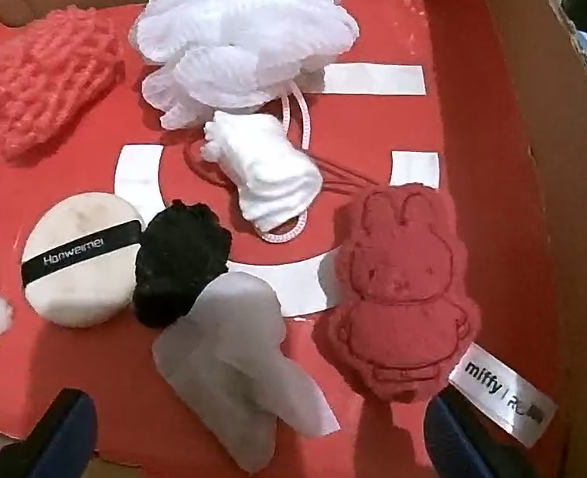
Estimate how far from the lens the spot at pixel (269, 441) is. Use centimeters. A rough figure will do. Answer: It's about 14 cm away.
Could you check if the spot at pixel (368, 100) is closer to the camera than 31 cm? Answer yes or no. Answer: yes
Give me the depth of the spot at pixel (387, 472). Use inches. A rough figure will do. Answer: I'd say 5 in.
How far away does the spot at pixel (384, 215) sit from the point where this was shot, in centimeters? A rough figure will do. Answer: About 15 cm from the camera.
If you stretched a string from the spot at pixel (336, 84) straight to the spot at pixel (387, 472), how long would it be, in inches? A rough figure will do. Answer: 7 in or so.
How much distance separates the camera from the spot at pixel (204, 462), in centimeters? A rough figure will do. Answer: Looks like 14 cm.
